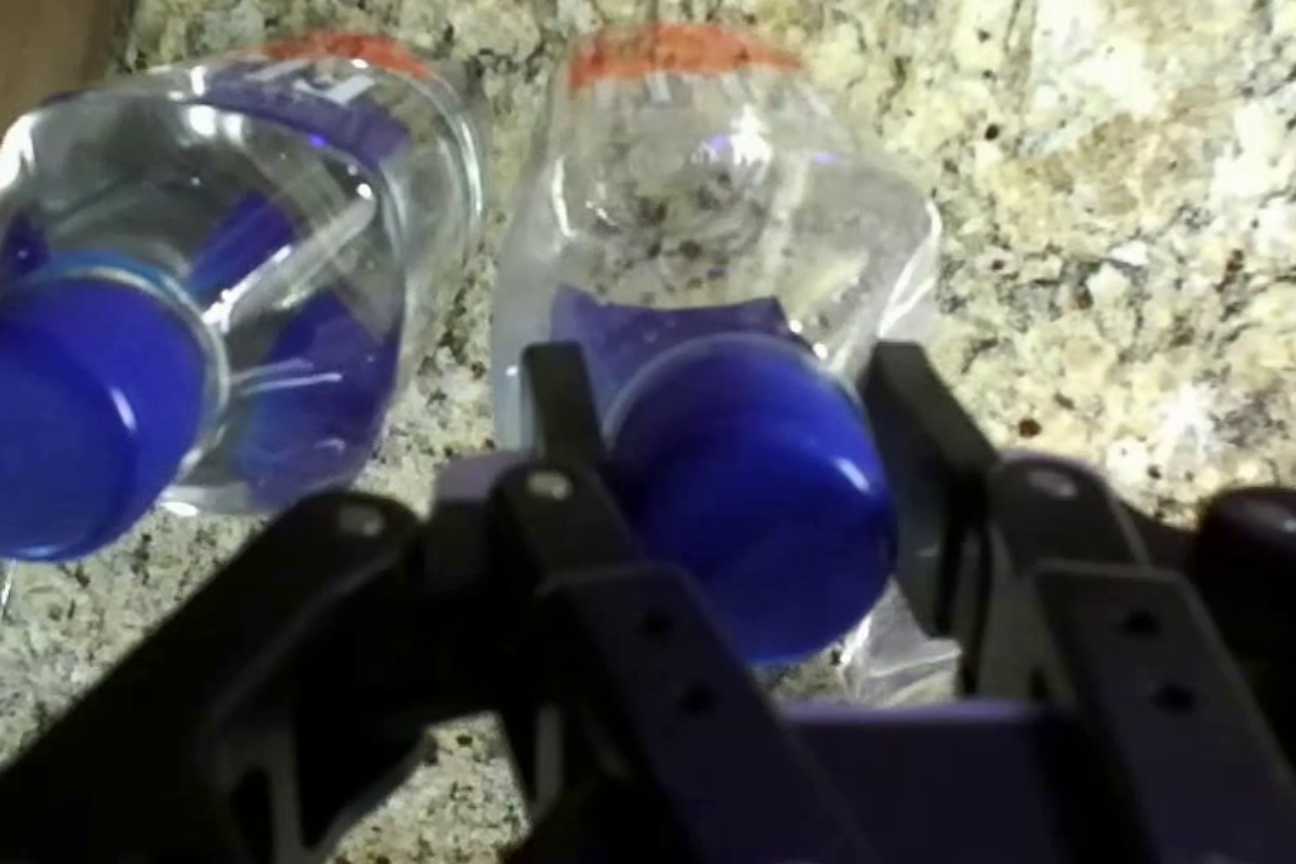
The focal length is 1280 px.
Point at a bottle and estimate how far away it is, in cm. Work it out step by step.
Pixel: (235, 204)
Opposite edges: (140, 75), (242, 511)
Apparent span = sqrt((242 - 140)**2 + (511 - 75)**2) = 448 px
Real span ~ 6.6 cm
Distance from the camera = focal length * real span / apparent span = 1280 * 6.6 / 448 = 18.9 cm
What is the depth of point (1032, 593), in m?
0.10
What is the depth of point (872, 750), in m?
0.09
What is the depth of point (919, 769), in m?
0.09
